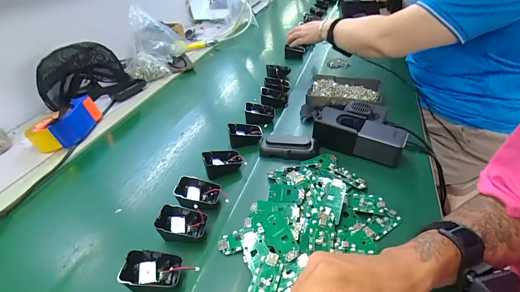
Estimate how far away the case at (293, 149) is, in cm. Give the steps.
Opposite edges: (260, 145), (319, 149)
Physical span ≈ 11.3 cm
Span in the image = √((319 − 260)² + (149 − 145)²) = 59 px
Focal length ≈ 280 px
Distance from the camera = focal length × physical span ÷ span in the image = 280 × 11.3 ÷ 59 = 53.6 cm
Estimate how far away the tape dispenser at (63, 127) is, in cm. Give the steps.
Opposite edges: (34, 146), (97, 106)
Physical span ≈ 17.5 cm
Span in the image = √((97 − 34)² + (146 − 106)²) = 75 px
Distance from the camera = focal length × physical span ÷ span in the image = 280 × 17.5 ÷ 75 = 65.3 cm
